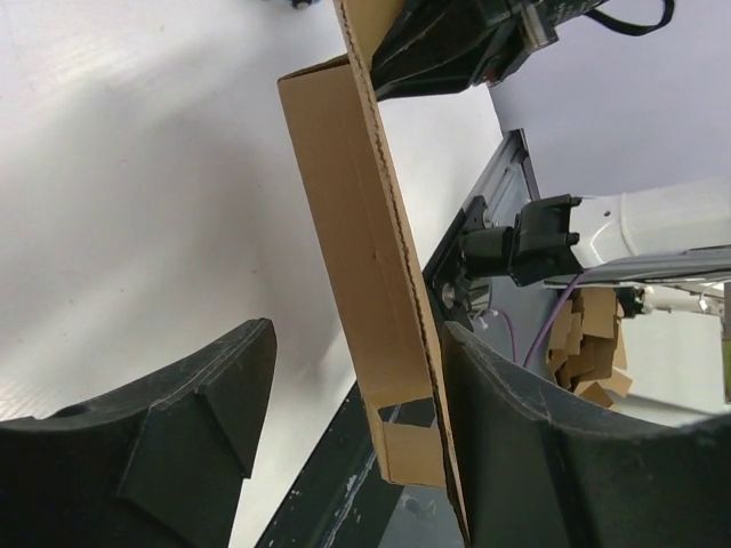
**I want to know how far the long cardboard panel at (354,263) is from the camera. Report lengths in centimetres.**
roughly 21.6 cm

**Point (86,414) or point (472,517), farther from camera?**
point (472,517)

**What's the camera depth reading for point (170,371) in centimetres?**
roughly 9.6 cm

